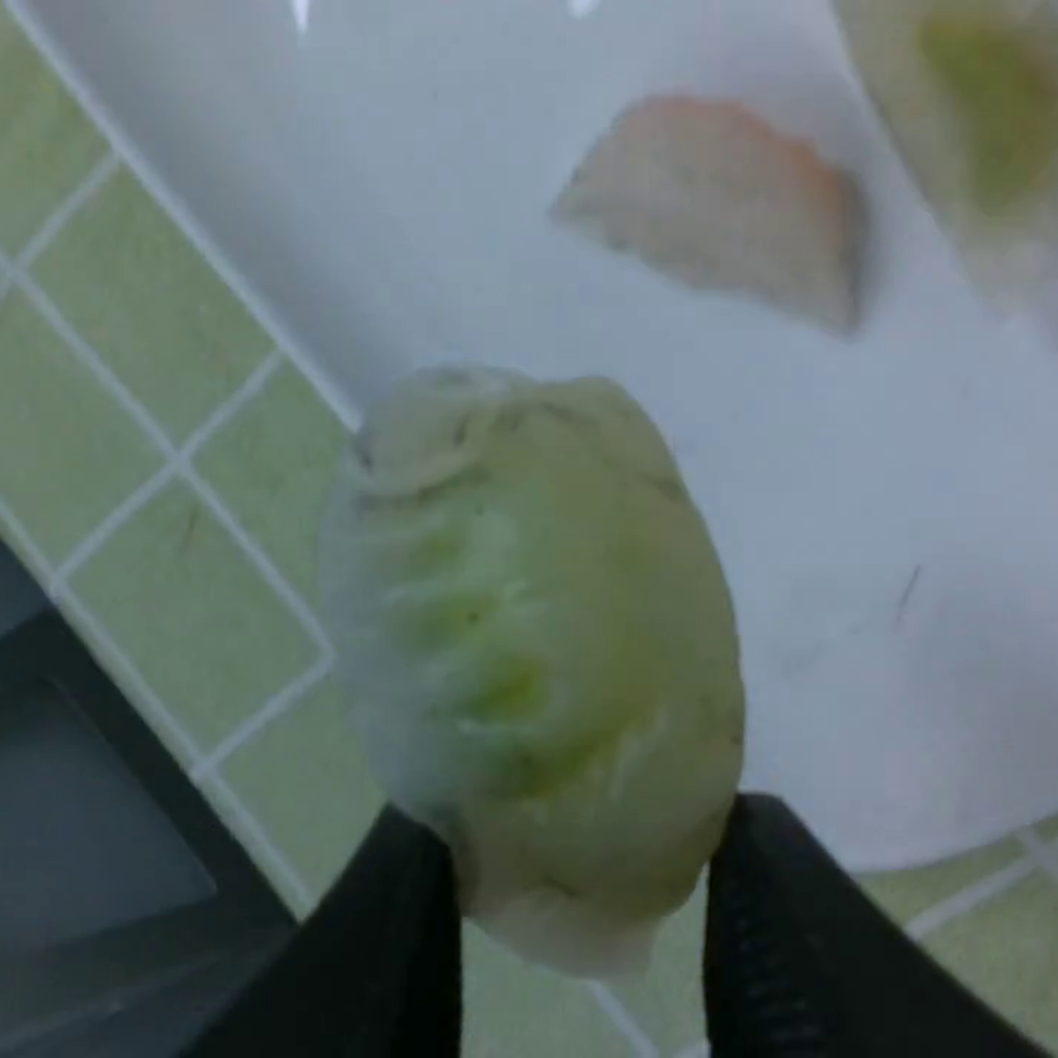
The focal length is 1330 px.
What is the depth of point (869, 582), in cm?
19.7
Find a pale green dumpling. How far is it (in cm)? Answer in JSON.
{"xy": [525, 597], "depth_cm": 9.8}
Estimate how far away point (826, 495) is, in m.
0.197
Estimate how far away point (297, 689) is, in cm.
24.4
